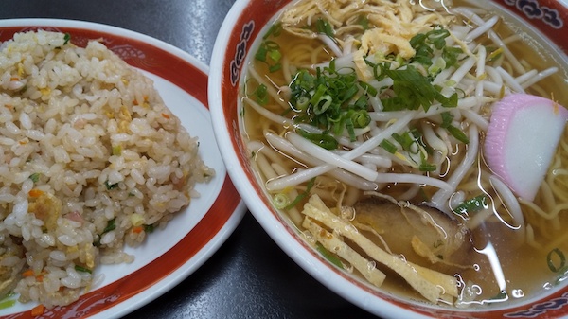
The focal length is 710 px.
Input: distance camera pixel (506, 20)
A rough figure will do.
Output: Approximately 37 centimetres
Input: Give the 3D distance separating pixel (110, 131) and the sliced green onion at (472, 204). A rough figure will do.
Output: Approximately 18 centimetres
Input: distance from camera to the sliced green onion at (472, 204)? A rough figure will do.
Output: Approximately 31 centimetres
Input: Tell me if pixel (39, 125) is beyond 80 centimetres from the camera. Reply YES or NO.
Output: NO
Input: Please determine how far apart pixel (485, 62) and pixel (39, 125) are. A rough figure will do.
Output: Approximately 22 centimetres
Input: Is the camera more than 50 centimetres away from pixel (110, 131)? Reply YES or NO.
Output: NO
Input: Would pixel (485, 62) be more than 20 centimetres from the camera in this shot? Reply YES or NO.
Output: YES
